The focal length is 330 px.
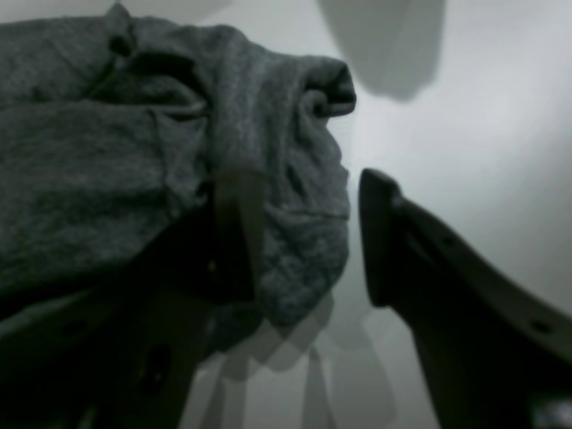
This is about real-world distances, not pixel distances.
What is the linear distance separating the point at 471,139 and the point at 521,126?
0.036 m

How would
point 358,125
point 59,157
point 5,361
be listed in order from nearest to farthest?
1. point 5,361
2. point 59,157
3. point 358,125

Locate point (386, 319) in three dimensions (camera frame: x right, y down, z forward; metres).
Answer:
(0.054, 0.056, 0.171)

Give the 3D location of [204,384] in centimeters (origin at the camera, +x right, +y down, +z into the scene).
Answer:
(-4.1, 8.5, 16.7)

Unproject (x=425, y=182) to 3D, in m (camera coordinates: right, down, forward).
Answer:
(0.086, -0.020, 0.196)

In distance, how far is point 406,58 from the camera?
22.7cm

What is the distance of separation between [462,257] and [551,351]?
2.6 cm

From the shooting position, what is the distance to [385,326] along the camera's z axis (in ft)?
0.558

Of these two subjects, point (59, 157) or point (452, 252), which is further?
point (59, 157)

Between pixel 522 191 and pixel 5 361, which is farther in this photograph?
pixel 522 191

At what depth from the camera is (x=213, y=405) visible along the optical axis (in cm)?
16.4

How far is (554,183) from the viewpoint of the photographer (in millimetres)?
191

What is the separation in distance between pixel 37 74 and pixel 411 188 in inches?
8.26

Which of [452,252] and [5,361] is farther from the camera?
[452,252]

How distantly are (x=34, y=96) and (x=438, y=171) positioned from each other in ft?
0.731

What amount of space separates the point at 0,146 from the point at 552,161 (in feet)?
0.982

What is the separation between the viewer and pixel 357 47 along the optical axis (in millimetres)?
232

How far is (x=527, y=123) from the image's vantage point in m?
0.205

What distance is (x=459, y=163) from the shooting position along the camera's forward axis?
19.9 cm

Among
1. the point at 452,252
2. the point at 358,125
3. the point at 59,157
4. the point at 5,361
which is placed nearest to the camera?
the point at 5,361

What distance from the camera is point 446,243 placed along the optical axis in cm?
7.3

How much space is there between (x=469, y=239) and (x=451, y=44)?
147mm

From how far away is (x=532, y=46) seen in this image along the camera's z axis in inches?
8.90
